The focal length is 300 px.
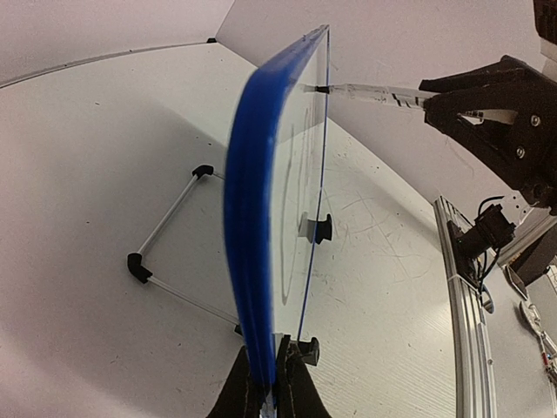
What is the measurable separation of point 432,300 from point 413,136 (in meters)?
0.420

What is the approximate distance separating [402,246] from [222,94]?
1.333ft

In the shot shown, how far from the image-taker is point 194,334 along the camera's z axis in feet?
0.680

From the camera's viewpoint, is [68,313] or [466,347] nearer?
[68,313]

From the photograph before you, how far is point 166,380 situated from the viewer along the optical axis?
0.567 feet

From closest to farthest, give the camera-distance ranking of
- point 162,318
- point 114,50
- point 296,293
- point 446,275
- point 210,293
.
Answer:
point 162,318 → point 210,293 → point 296,293 → point 114,50 → point 446,275

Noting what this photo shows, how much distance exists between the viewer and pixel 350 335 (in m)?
0.282

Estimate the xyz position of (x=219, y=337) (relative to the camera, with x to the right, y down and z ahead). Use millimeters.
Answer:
(-41, 106, 216)

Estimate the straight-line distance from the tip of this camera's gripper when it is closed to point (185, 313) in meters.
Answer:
0.144

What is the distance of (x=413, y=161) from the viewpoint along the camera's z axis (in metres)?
0.689

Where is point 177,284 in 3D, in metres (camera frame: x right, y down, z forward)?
(-0.077, 0.066, 0.229)

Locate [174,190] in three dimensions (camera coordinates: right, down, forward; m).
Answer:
(-0.099, -0.014, 0.295)

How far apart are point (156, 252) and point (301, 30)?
2.085 ft

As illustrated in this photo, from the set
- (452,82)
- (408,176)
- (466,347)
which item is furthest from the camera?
(408,176)

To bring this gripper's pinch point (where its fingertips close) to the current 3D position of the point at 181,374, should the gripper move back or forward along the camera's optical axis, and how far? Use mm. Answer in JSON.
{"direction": "forward", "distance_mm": 87}

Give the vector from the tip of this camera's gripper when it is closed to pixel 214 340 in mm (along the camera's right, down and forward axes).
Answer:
(-45, 55, 119)

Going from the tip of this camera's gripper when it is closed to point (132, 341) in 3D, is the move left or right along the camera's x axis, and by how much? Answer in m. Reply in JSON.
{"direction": "left", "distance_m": 0.098}

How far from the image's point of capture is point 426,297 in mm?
399

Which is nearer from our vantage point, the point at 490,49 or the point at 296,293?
the point at 296,293

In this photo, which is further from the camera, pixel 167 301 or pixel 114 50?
pixel 114 50

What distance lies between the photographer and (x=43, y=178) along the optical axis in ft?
0.712

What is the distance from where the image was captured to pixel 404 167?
2.316 feet

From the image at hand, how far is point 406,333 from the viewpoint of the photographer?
1.066ft

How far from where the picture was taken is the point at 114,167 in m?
0.272

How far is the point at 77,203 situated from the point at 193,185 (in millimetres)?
128

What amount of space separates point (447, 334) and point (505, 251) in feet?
2.004

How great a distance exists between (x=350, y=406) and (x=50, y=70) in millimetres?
552
